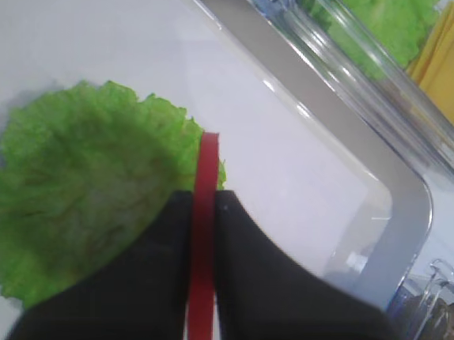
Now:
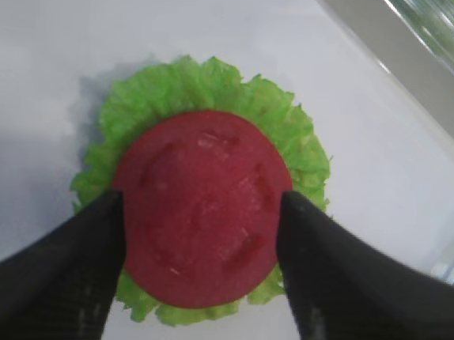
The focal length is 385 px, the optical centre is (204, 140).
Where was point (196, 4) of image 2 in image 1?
[94, 33]
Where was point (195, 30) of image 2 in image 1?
[95, 57]
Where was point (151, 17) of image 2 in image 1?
[51, 47]
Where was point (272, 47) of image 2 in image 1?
[170, 68]
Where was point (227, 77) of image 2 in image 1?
[123, 97]
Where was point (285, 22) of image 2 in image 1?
[180, 46]
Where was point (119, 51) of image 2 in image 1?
[21, 80]
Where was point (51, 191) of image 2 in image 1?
out of view
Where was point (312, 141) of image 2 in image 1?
hidden
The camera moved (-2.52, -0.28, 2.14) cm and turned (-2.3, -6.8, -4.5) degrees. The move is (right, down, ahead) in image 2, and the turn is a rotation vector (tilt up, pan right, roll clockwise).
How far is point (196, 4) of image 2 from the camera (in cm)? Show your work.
In image 1: (94, 33)
Lens distortion: small
Corrected for the turn = (94, 33) rotated by (2.3, 6.8, 4.5) degrees = (150, 13)
Disparity in x = 150 - 196 = -46 px
Pixels from centre = 150 - 204 = -54 px
Depth = (focal length · move right - pixels from centre · move ahead) / disparity = (385 · (-2.52) - (-54) · 2.14) / (-46) = (-970.2 - (-115.56)) / (-46) = -854.64 / (-46) = 18.6 cm
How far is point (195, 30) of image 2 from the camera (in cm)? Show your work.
In image 1: (95, 57)
Lens distortion: small
Corrected for the turn = (95, 57) rotated by (2.3, 6.8, 4.5) degrees = (149, 37)
Disparity in x = 149 - 195 = -46 px
Pixels from centre = 149 - 204 = -55 px
Depth = (focal length · move right - pixels from centre · move ahead) / disparity = (385 · (-2.52) - (-55) · 2.14) / (-46) = (-970.2 - (-117.7)) / (-46) = -852.5 / (-46) = 18.5 cm
